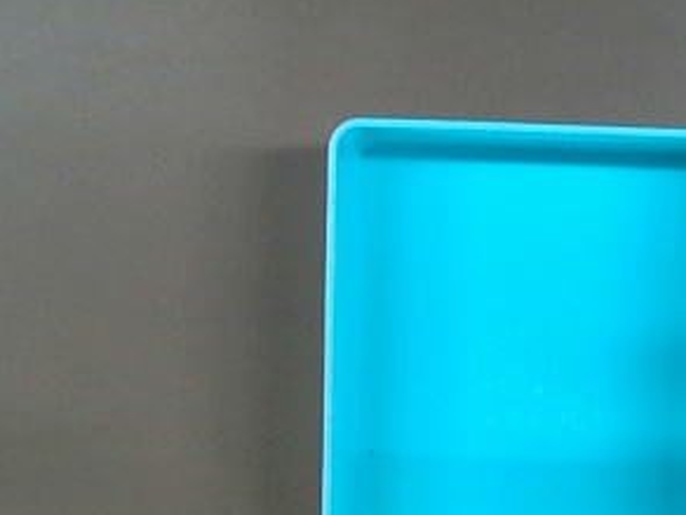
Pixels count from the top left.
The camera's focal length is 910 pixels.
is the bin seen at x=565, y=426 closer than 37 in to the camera yes
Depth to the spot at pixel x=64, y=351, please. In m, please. 0.570 m
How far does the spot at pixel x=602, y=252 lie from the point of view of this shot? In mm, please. 537 mm
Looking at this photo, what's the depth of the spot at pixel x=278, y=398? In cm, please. 56.3 cm
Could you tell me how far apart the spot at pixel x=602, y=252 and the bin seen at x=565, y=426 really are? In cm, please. 10.9 cm
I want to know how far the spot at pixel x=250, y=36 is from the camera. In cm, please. 54.0 cm
